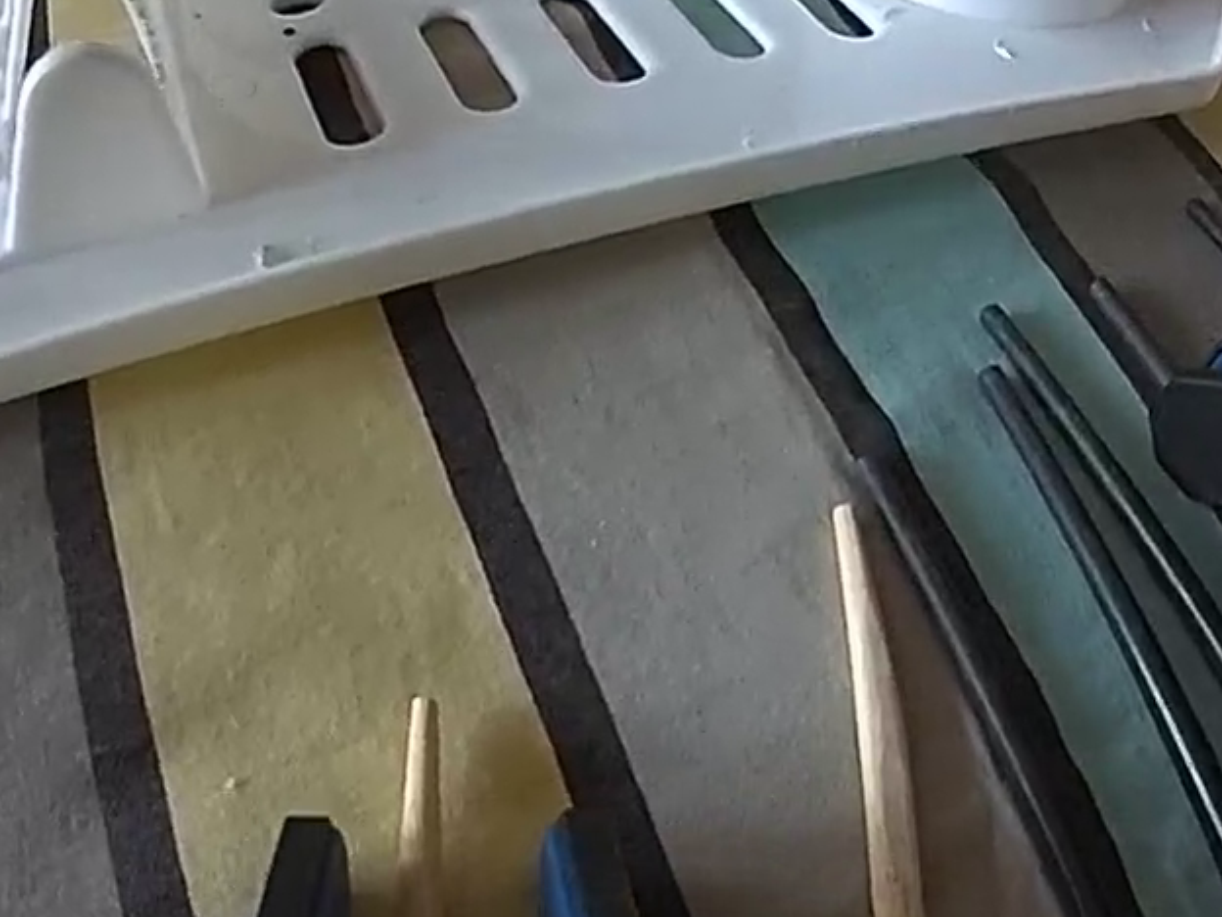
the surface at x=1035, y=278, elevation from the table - 0 mm
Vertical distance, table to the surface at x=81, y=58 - 39 mm
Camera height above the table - 128 mm
